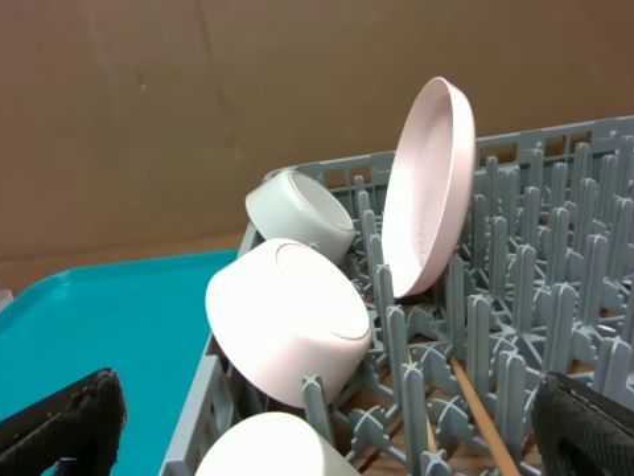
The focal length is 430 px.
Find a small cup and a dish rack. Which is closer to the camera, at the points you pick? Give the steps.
Small cup: at (296, 212), depth ≈ 37.6 cm
Dish rack: at (596, 277), depth ≈ 32.1 cm
Depths: 32.1 < 37.6
Closer to the camera: dish rack
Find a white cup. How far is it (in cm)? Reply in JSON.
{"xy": [272, 444], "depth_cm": 16.4}
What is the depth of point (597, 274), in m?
0.319
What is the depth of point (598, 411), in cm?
7.3
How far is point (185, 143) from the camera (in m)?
0.593
